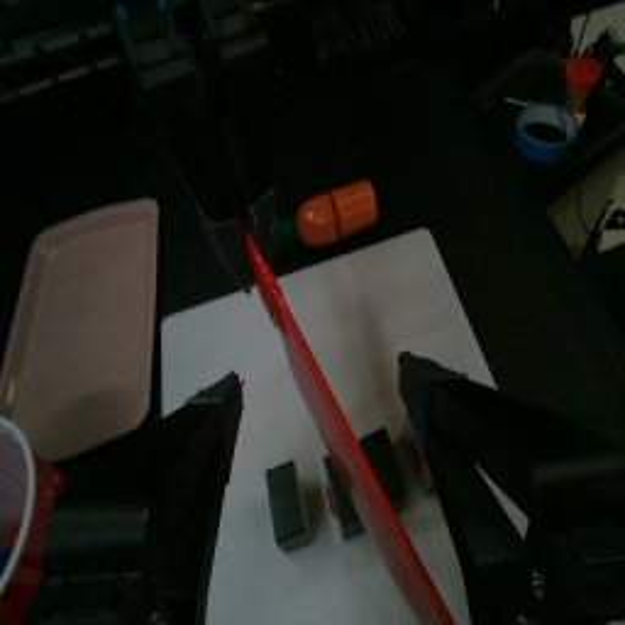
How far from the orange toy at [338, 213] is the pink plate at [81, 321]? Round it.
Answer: 24 centimetres
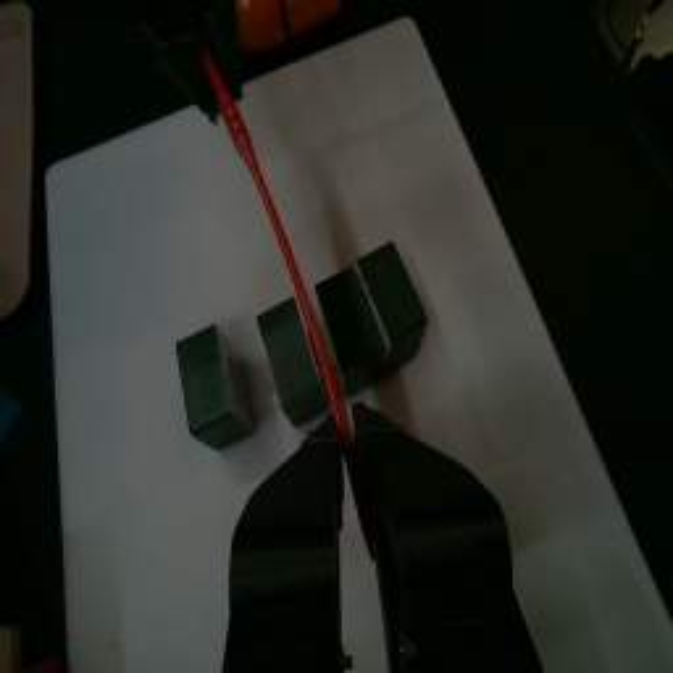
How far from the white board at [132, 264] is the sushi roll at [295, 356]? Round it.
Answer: 12 centimetres
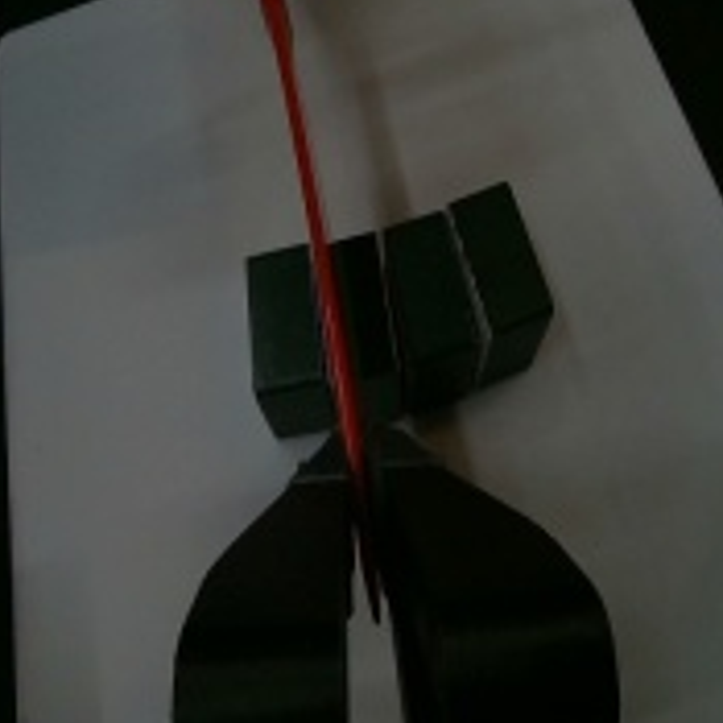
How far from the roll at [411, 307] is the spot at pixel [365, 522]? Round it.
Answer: 6 centimetres
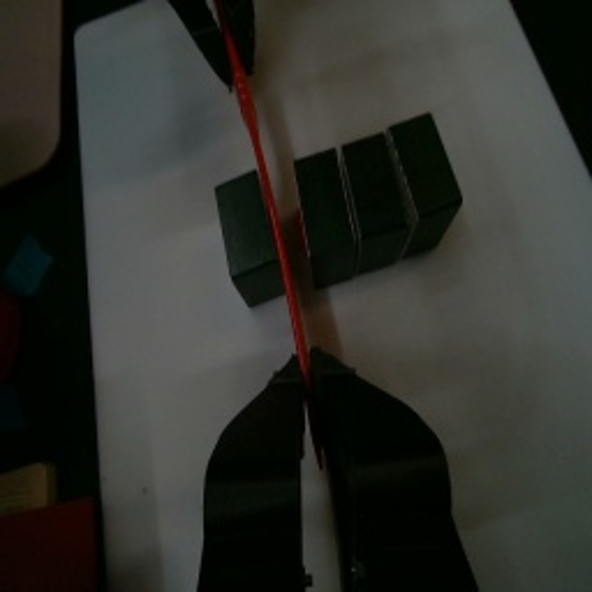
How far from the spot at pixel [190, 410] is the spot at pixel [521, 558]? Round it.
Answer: 13 centimetres
